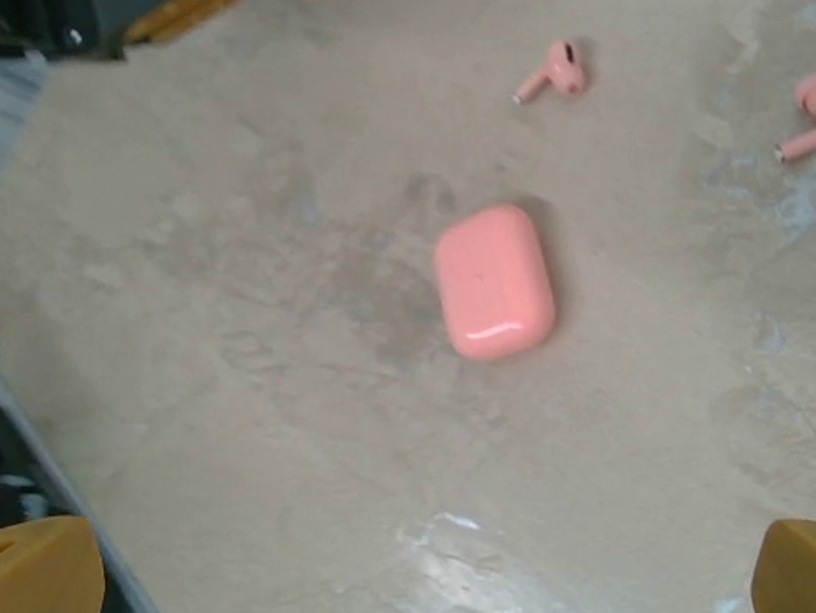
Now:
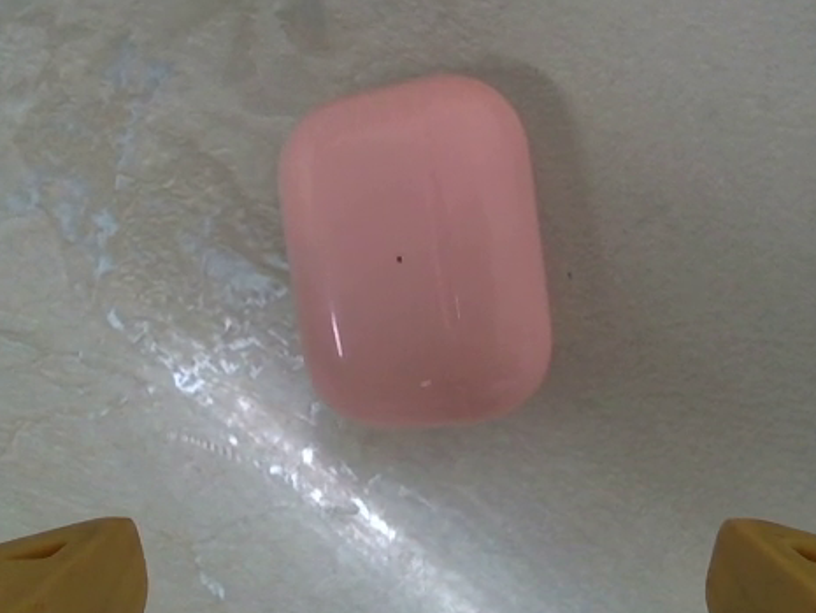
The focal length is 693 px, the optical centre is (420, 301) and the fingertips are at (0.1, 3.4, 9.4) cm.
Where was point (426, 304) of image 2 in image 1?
[492, 294]
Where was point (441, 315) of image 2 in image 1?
[499, 297]
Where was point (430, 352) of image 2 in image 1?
[496, 314]
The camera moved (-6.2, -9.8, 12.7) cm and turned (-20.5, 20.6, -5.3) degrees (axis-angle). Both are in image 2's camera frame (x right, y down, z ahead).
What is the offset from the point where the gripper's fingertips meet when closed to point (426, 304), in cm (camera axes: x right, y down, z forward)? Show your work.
In image 1: (492, 294)
Lens distortion: small
With the camera's turn undone = (492, 294) rotated by (20.5, -20.6, 5.3) degrees = (245, 22)
Disparity in y = 22 - 304 = -282 px
Pixels from centre = 22 - 301 = -279 px
Depth = (focal length * move down - pixels from centre * move ahead) / disparity = (693 * (-9.8) - (-279) * 12.7) / (-282) = (-6791.4 - (-3543.3)) / (-282) = -3248.1 / (-282) = 11.5 cm
Right of the camera = (x - centre x) * depth / focal length = (426 - 420) * 11.5 / 693 = 0.1 cm
Down from the camera = (y - centre y) * depth / focal length = (304 - 301) * 11.5 / 693 = 0.0 cm
From the fingertips = (right, down, depth) - fingertips = (0.1, 0.0, 11.5) - (0.1, 3.4, 9.4) = (0.0, -3.4, 2.1) cm
Is that point where the fingertips would close? no
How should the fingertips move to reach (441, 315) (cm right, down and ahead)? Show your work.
In image 1: (499, 297)
Lens distortion: small
With the camera's turn undone = (499, 297) rotated by (20.5, -20.6, 5.3) degrees = (253, 27)
Disparity in y = 27 - 315 = -288 px
Pixels from centre = 27 - 301 = -274 px
Depth = (focal length * move down - pixels from centre * move ahead) / disparity = (693 * (-9.8) - (-274) * 12.7) / (-288) = (-6791.4 - (-3479.8)) / (-288) = -3311.6 / (-288) = 11.5 cm
Right of the camera = (x - centre x) * depth / focal length = (441 - 420) * 11.5 / 693 = 0.3 cm
Down from the camera = (y - centre y) * depth / focal length = (315 - 301) * 11.5 / 693 = 0.2 cm
From the fingertips = (right, down, depth) - fingertips = (0.3, 0.2, 11.5) - (0.1, 3.4, 9.4) = (0.2, -3.2, 2.1) cm
Is that point where the fingertips would close? no
